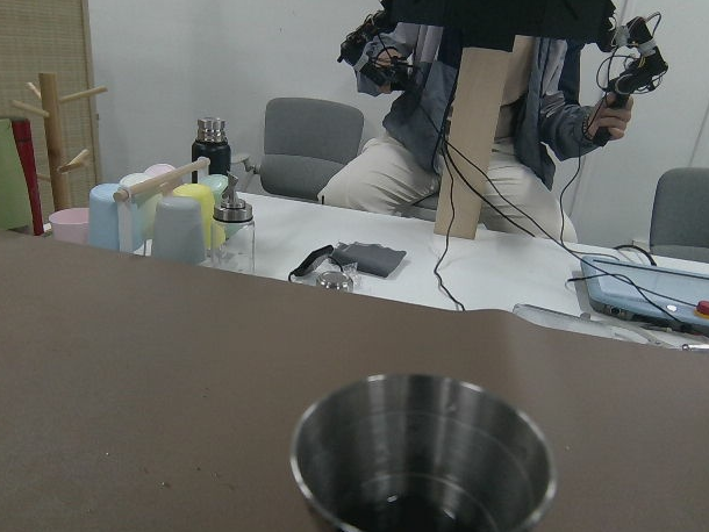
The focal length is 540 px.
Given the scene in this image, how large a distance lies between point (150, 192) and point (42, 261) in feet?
0.59

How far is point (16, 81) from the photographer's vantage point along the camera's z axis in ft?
5.24

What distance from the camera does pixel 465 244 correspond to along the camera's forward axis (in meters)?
1.17

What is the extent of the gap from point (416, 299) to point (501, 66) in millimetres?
523

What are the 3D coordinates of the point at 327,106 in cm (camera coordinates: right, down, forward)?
(-11.5, -67.3, 228.4)

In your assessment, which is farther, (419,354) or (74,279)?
(74,279)

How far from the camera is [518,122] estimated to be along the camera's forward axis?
1.47 metres

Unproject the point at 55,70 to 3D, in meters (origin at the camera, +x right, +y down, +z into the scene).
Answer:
(-0.931, -0.609, 1.689)

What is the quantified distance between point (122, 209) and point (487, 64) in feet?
2.47

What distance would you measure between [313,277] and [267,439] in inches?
20.76

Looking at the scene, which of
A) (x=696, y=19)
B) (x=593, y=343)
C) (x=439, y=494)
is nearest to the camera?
(x=439, y=494)

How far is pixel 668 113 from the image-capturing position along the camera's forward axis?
2.18m

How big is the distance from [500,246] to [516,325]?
60.1 cm

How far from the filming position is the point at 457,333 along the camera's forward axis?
58.3cm

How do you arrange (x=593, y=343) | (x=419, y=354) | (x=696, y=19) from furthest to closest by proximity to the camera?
(x=696, y=19) → (x=593, y=343) → (x=419, y=354)

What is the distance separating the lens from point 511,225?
1.38m

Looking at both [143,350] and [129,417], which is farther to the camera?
[143,350]

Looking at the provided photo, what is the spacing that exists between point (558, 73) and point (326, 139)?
1114 millimetres

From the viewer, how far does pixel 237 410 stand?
43.2 cm

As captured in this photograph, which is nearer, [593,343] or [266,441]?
[266,441]

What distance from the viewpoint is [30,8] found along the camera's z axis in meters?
1.58

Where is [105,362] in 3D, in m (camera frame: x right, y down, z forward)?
(-0.218, 0.085, 0.475)

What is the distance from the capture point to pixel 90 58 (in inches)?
70.06
